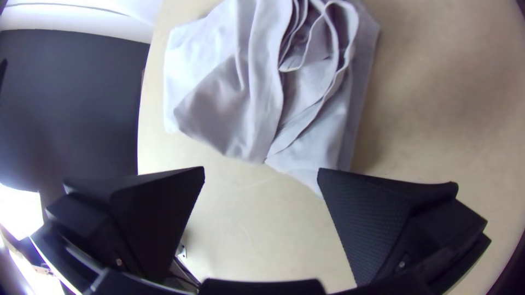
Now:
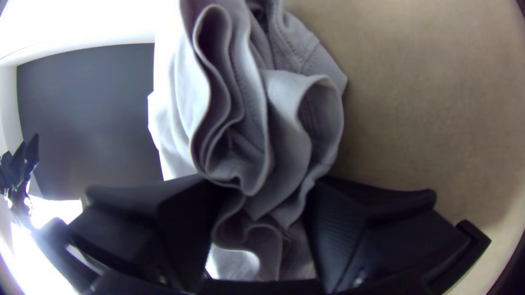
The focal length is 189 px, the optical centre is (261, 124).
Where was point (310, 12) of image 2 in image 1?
out of view
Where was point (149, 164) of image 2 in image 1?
[110, 169]
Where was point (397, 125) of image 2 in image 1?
[409, 31]
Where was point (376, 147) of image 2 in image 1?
[403, 41]
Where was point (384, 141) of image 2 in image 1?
[406, 37]
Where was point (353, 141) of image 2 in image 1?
[392, 38]
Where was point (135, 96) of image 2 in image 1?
[105, 94]
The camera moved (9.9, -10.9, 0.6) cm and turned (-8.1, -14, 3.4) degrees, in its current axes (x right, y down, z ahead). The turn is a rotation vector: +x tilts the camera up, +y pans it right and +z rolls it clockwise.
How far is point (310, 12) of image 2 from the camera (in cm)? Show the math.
In image 1: out of view, so can't triangulate
Depth by eye ≈ 8.3 cm
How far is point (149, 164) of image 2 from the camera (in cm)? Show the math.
In image 1: (110, 169)
Lens distortion: too large to triangulate
Depth by eye ≈ 141.3 cm
